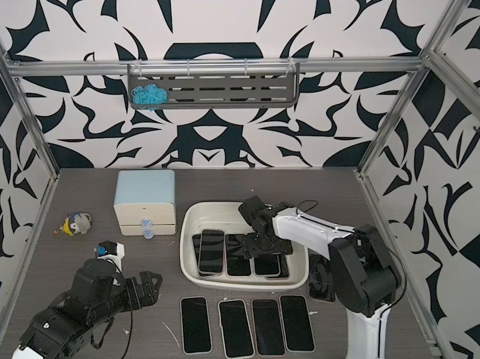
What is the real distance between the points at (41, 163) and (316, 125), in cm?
99.1
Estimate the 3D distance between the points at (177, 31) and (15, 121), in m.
0.58
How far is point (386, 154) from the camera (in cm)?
114.4
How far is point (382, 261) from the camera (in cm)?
55.0
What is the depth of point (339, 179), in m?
1.22
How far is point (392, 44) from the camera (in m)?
0.91
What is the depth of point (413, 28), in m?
0.88
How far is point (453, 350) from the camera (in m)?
0.85
